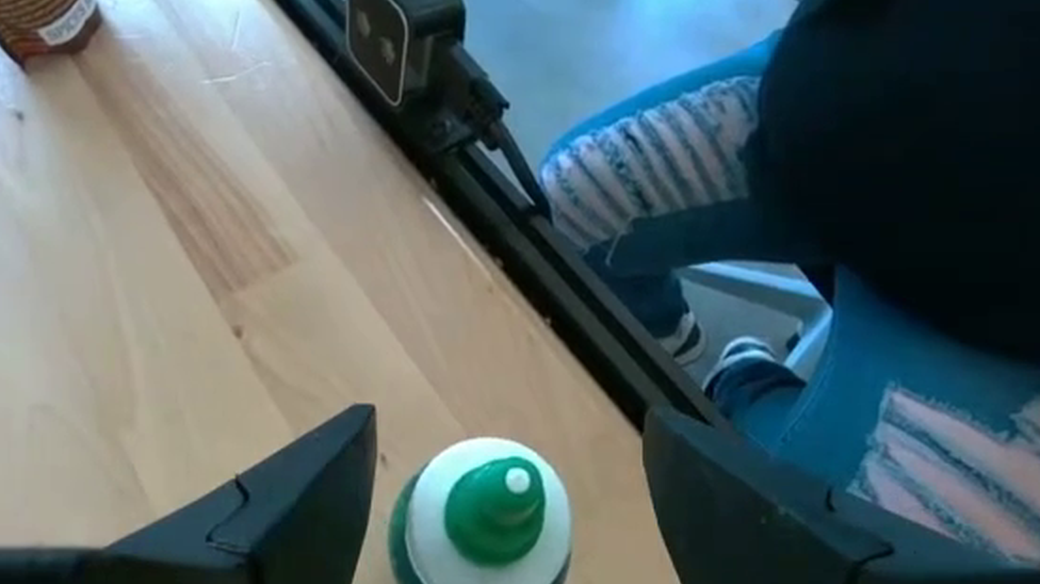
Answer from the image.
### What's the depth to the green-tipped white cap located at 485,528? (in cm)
That's 9.1 cm.

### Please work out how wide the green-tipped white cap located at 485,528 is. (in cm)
roughly 1.6 cm

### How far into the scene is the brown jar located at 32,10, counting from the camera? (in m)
About 0.251 m.

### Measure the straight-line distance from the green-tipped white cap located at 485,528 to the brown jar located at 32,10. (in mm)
Straight line: 290 mm.

